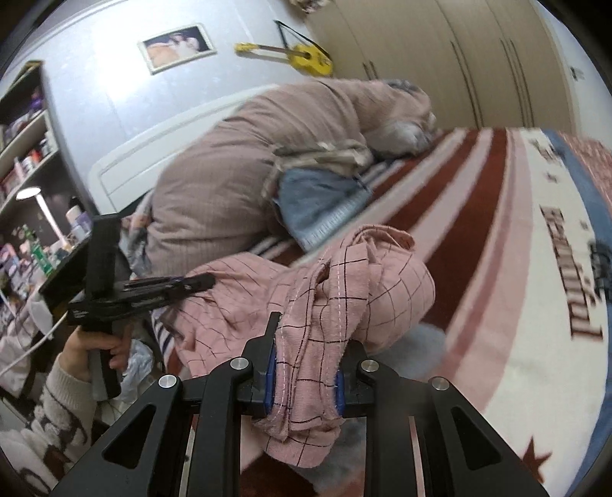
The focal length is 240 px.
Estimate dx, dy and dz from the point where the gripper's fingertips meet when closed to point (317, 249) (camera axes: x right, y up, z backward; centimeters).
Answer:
(3.0, 5.7, -30.7)

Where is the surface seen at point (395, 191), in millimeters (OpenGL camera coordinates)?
(235, 171, -538)

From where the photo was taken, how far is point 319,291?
0.10 m

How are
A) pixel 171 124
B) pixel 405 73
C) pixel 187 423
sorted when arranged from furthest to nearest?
pixel 405 73
pixel 171 124
pixel 187 423

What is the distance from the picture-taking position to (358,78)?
5.366ft

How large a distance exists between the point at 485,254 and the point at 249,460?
1.223 feet

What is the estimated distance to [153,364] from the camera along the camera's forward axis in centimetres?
73.6

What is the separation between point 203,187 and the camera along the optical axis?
0.47 meters

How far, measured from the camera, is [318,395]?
75mm

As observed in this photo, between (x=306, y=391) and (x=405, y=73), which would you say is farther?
(x=405, y=73)

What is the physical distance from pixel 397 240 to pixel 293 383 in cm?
12.4

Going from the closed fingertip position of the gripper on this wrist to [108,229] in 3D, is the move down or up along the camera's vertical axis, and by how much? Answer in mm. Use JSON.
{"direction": "up", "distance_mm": 65}

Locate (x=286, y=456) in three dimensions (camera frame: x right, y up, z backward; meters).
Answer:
(-0.006, -0.083, -0.074)

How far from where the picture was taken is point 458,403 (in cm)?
5.1

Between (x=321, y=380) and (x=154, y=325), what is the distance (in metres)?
0.60

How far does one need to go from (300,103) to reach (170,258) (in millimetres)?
519

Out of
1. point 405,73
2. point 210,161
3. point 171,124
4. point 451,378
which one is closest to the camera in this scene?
point 451,378

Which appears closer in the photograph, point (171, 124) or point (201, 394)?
point (201, 394)

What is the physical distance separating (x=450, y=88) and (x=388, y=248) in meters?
1.93

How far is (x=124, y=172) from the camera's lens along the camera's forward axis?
2.995 ft

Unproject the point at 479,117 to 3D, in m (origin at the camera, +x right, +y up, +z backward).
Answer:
(1.323, 1.056, -1.124)

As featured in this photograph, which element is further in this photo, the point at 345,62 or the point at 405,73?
the point at 345,62

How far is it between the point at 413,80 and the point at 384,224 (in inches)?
70.33

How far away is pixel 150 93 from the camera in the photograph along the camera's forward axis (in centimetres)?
96.0

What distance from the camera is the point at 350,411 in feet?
0.21

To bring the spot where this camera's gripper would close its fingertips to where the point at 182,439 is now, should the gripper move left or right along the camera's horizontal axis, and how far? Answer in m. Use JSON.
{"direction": "left", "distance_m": 0.039}

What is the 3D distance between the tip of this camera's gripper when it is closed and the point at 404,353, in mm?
124
